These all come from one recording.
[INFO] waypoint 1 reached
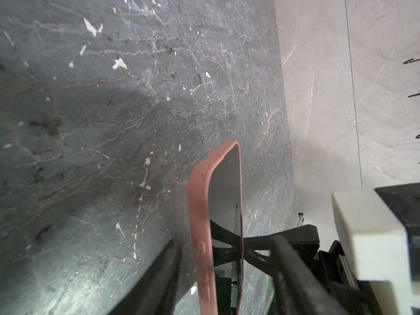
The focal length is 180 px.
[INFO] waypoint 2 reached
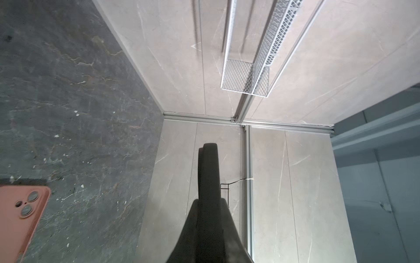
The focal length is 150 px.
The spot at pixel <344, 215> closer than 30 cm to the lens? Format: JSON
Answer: {"estimate": false}
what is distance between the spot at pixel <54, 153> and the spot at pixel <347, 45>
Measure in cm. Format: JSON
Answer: {"estimate_cm": 68.3}
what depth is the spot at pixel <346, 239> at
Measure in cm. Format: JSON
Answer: {"estimate_cm": 64.5}
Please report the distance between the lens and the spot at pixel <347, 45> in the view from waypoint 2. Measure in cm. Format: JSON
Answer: {"estimate_cm": 37.9}
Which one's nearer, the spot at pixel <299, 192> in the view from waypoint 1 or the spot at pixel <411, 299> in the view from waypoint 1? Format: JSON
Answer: {"estimate": "spot at pixel <411, 299> in the view from waypoint 1"}
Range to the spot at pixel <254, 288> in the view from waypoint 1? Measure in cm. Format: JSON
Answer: {"estimate_cm": 29.0}
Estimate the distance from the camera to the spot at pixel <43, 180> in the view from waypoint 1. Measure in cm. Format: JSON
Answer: {"estimate_cm": 10.5}
